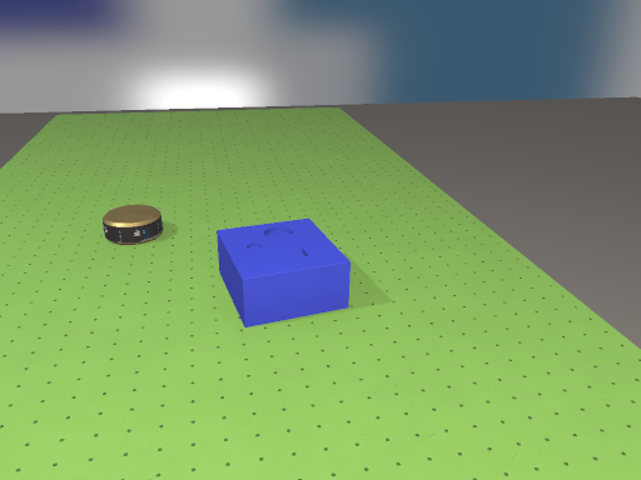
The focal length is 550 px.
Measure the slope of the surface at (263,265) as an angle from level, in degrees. 0
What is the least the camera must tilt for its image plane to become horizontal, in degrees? 65
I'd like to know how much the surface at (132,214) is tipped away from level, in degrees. 0
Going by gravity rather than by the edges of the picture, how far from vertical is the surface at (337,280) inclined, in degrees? 0
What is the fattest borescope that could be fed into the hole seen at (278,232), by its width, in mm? 37
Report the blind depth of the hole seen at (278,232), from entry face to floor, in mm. 6
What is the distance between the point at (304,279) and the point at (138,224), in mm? 314
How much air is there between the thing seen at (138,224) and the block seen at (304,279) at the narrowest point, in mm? 151
